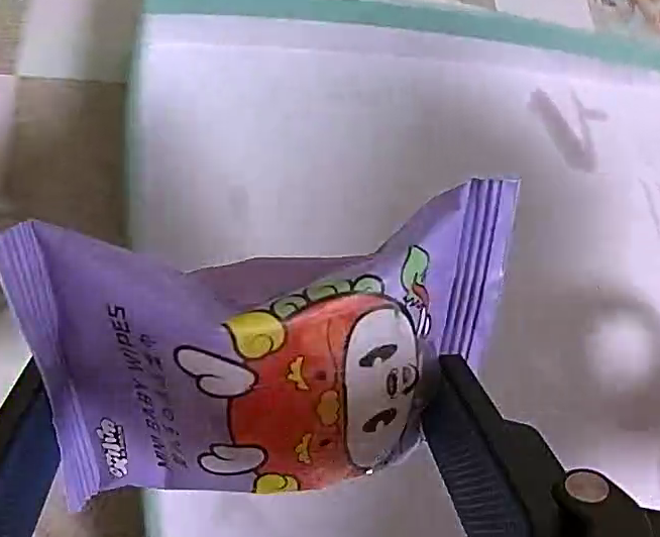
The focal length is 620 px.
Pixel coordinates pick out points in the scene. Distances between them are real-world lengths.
distance point (x=331, y=431) to point (x=71, y=144): 14 cm
point (x=563, y=30) distance to camera: 23 cm
lens-to-point (x=331, y=431) distance: 10 cm
measured depth of point (x=361, y=205): 21 cm
3D dist point (x=206, y=408) to point (x=493, y=248): 6 cm
far object point (x=206, y=408) vs point (x=71, y=144): point (x=71, y=144)
